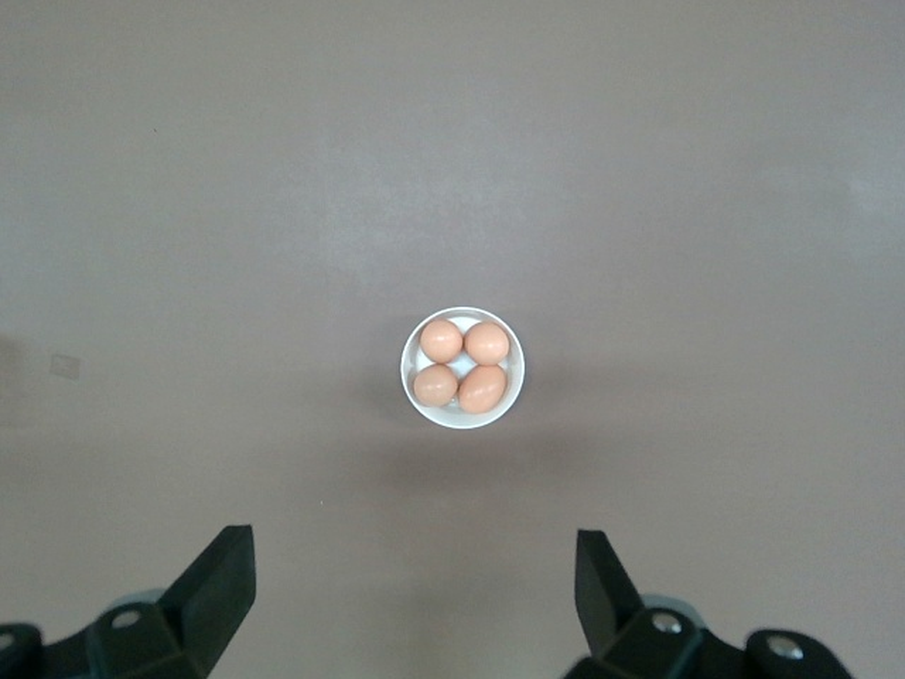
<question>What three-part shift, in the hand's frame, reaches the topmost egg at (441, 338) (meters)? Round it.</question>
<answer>right: 0.00, up: 0.02, forward: 0.36</answer>
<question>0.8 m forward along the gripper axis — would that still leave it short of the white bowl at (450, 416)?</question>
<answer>No</answer>
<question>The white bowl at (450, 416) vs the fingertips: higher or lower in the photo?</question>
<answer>Higher</answer>
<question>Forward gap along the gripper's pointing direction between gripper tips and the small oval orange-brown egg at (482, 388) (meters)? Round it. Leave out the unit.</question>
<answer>0.37</answer>
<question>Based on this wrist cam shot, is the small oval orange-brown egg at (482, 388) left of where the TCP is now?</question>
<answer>No</answer>
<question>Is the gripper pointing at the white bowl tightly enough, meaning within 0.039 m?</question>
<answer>No</answer>
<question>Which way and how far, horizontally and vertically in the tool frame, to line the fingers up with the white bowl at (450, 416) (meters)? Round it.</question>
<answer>right: 0.01, down: 0.06</answer>
